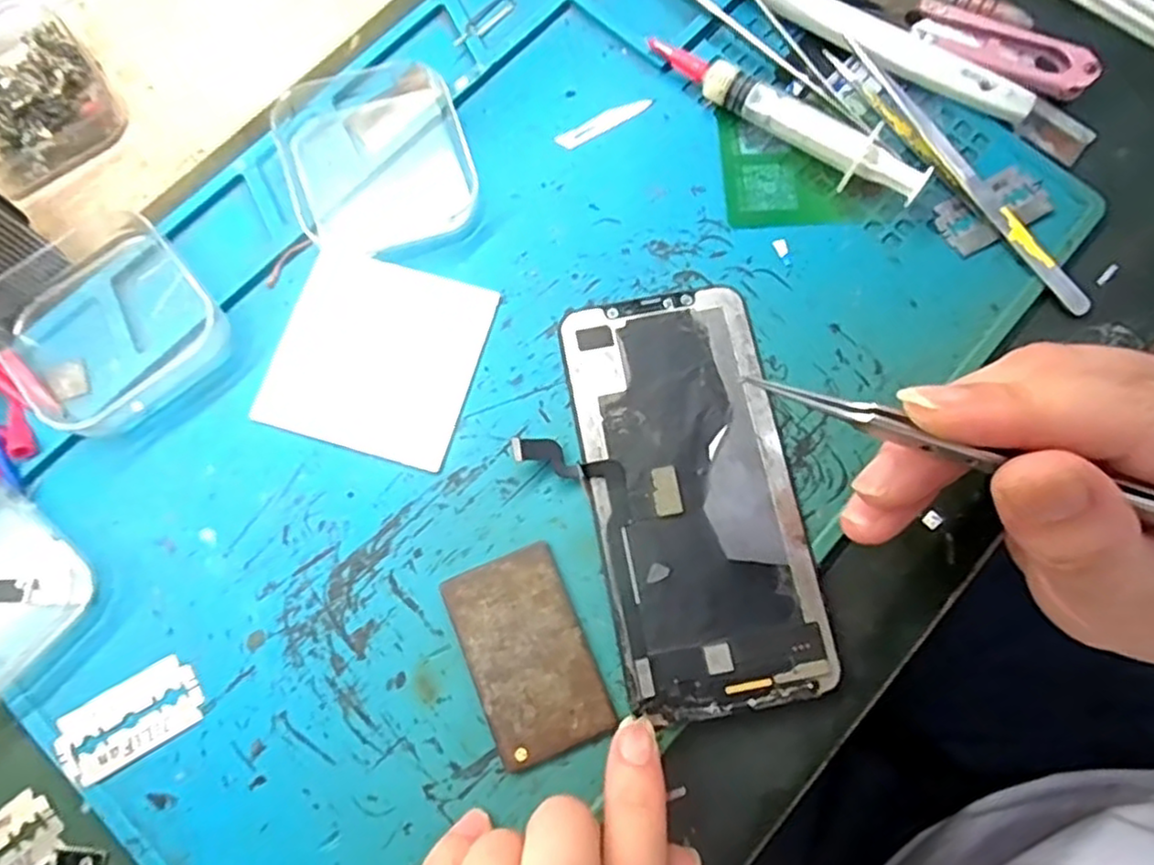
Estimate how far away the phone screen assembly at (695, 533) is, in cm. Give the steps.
Edges: (608, 304), (720, 715)
Physical size ≈ 14.0 cm
Apparent size = √((720 - 608)² + (715 - 304)²) = 426 px
Focal length ≈ 690 px
Depth = focal length × physical size / apparent size = 690 × 14.0 / 426 = 22.7 cm
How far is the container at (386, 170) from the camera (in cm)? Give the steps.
Edges: (287, 184), (463, 133)
Physical size ≈ 6.7 cm
Apparent size = √((463 - 287)² + (184 - 133)²) = 183 px
Depth = focal length × physical size / apparent size = 690 × 6.7 / 183 = 25.3 cm
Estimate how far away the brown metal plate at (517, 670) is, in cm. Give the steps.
Edges: (489, 562), (564, 753)
Physical size ≈ 6.4 cm
Apparent size = √((564 - 489)² + (753 - 562)²) = 205 px
Depth = focal length × physical size / apparent size = 690 × 6.4 / 205 = 21.5 cm
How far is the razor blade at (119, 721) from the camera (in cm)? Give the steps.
Edges: (58, 762), (199, 680)
Physical size ≈ 5.0 cm
Apparent size = √((199 - 58)² + (762 - 680)²) = 163 px
Depth = focal length × physical size / apparent size = 690 × 5.0 / 163 = 21.2 cm
